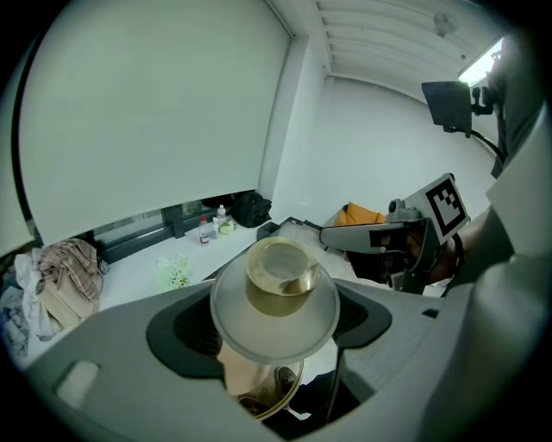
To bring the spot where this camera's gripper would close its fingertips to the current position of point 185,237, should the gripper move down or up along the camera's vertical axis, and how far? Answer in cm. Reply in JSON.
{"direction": "down", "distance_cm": 9.4}

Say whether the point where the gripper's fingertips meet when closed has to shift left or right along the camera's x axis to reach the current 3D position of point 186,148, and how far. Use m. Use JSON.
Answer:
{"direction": "left", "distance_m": 0.518}

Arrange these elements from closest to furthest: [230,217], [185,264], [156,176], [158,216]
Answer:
[185,264] → [156,176] → [158,216] → [230,217]

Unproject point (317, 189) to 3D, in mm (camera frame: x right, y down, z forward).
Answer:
(745, -486, 2082)

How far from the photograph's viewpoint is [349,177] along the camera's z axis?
1819 mm

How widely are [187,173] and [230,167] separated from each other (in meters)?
0.373

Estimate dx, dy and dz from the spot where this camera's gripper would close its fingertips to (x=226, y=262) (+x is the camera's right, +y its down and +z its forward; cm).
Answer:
(-43.6, 34.6, 102.2)

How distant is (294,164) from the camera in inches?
62.82

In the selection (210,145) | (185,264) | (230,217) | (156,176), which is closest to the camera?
(185,264)

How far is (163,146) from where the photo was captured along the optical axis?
1.695 ft

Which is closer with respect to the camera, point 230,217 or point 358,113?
point 230,217

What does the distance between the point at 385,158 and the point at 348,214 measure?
1.053 metres

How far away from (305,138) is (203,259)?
1.834 m

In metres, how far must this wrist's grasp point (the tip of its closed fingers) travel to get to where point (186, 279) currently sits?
0.349

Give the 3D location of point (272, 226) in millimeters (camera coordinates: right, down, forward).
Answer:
(-1, 99, 1612)

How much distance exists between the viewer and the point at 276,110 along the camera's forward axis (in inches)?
43.29

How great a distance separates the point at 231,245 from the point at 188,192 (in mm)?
562

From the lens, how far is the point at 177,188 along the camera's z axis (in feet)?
2.266

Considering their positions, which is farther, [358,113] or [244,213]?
[358,113]

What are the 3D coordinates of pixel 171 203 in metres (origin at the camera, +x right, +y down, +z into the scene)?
(-0.629, -0.095, 0.687)

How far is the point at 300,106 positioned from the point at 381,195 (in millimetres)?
1723

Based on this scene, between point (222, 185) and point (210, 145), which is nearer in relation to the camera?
point (210, 145)

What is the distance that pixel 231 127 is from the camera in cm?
83.4

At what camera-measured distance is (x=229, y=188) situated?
1.093 meters

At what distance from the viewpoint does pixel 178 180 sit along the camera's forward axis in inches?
26.83

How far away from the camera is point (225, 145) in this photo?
0.866m

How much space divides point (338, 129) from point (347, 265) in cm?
200.5
